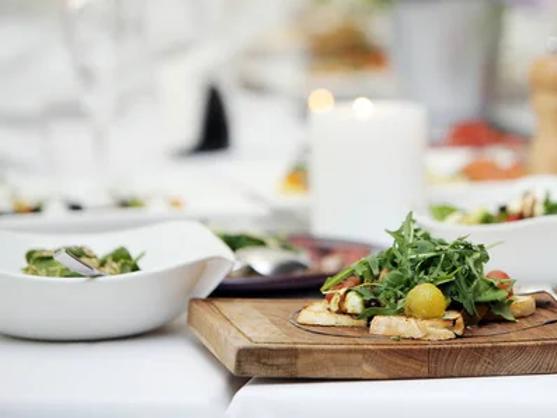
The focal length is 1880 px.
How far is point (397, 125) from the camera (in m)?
1.601
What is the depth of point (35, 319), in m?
1.265
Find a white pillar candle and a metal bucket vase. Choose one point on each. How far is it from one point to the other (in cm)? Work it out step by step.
White pillar candle: pixel (365, 167), depth ≈ 159.6 cm
Metal bucket vase: pixel (446, 54), depth ≈ 235.4 cm
Gap across the image ≈ 15.3 cm
Depth gap = 235.4 - 159.6 = 75.8 cm
Total distance = √(gap across the image² + depth gap²) = √(15.3² + 75.8²) = 77.3 cm
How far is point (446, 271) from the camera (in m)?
1.223
